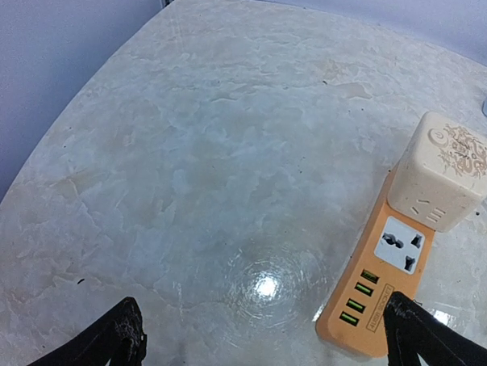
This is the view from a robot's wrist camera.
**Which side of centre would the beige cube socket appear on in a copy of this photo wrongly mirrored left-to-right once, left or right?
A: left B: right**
A: left

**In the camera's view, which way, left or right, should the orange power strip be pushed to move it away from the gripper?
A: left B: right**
B: right

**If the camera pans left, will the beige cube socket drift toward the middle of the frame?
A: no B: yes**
A: no

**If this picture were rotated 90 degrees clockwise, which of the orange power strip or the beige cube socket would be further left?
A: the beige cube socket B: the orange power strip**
B: the orange power strip

